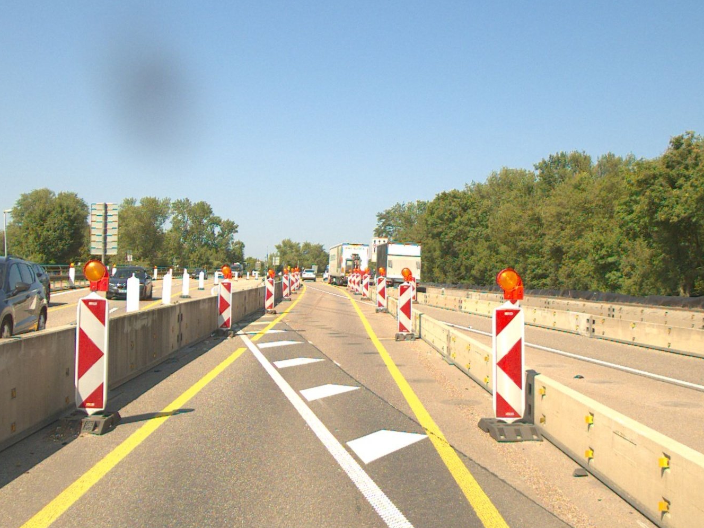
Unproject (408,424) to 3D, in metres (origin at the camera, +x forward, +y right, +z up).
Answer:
(8.95, 0.59, -1.59)

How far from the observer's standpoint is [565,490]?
6.26 m

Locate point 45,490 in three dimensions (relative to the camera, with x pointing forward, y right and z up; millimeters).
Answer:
(5740, -2094, -1474)

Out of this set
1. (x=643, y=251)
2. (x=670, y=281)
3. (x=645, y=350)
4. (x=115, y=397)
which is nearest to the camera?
(x=115, y=397)

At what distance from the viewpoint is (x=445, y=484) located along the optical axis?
254 inches

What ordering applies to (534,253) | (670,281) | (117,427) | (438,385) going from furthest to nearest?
(534,253), (670,281), (438,385), (117,427)

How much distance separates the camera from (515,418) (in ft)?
27.6

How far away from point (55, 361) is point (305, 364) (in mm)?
6528

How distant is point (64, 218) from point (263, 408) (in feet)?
219

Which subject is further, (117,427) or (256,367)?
(256,367)

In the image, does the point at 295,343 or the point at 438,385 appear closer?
the point at 438,385

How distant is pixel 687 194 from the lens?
40.0 meters

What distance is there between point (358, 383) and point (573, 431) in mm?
4883

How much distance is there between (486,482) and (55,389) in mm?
4256

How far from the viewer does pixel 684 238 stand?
4459 centimetres

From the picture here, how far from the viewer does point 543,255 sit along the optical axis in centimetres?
6775

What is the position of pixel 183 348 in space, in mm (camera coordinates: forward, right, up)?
(15413, -3067, -1468)

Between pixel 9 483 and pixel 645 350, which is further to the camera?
pixel 645 350

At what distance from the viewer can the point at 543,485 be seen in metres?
6.38

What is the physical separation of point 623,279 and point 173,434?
49642 mm

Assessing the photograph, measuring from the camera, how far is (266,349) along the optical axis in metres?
16.8

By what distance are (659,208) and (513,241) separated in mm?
27625

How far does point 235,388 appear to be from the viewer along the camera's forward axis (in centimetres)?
1122
